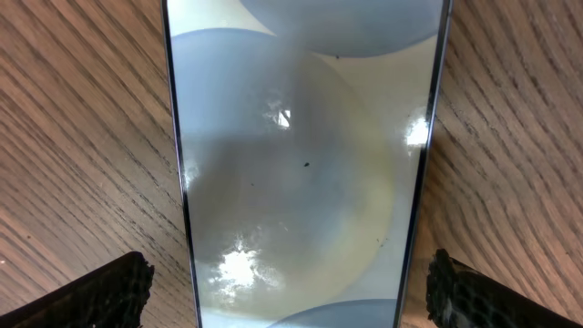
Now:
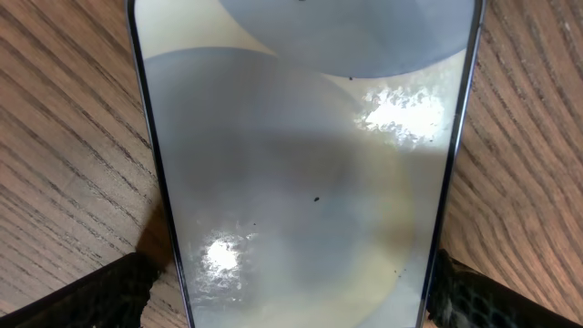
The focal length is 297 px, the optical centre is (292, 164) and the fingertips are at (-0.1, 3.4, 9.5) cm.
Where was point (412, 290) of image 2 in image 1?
[393, 260]
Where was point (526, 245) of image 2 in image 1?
[509, 230]
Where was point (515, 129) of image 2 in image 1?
[492, 114]
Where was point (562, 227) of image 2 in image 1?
[543, 214]
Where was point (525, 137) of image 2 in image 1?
[502, 122]
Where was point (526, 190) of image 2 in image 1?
[506, 174]
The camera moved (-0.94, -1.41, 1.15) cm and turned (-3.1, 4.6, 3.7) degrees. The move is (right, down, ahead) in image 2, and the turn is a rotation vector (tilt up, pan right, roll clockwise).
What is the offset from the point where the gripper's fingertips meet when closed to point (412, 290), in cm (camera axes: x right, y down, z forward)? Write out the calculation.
In image 1: (393, 260)
Lens distortion: small
Without the rotation = (393, 260) rotated by (3.1, -4.6, -3.7) degrees = (371, 235)
Shift in y = 235 - 290 = -55 px
Pixels from centre = 235 - 164 = 71 px
Depth = (focal length * move down - pixels from centre * move ahead) / shift = (297 * (-1.41) - 71 * 1.15) / (-55) = (-418.77 - 81.65) / (-55) = -500.42 / (-55) = 9.1 cm
Right of the camera = (x - centre x) * depth / focal length = (412 - 292) * 9.1 / 297 = 3.7 cm
Down from the camera = (y - centre y) * depth / focal length = (290 - 164) * 9.1 / 297 = 3.9 cm
From the fingertips = (right, down, depth) - fingertips = (3.7, 3.9, 9.1) - (-0.1, 3.4, 9.5) = (3.8, 0.5, -0.4) cm
Would closing now pinch that exact spot? maybe
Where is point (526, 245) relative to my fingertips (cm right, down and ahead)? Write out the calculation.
In image 1: (509, 230)
Lens distortion: small
Without the rotation = (509, 230) rotated by (3.1, -4.6, -3.7) degrees = (476, 198)
Shift in x = 476 - 526 = -50 px
Pixels from centre = 476 - 292 = 184 px
Depth = (focal length * move right - pixels from centre * move ahead) / shift = (297 * (-0.94) - 184 * 1.15) / (-50) = (-279.18 - 211.6) / (-50) = -490.78 / (-50) = 9.8 cm
Right of the camera ~ 7.9 cm
Down from the camera ~ 2.7 cm
From the fingertips = (right, down, depth) - fingertips = (7.9, 2.7, 9.8) - (-0.1, 3.4, 9.5) = (8.0, -0.7, 0.3) cm
Would closing now pinch that exact spot? no
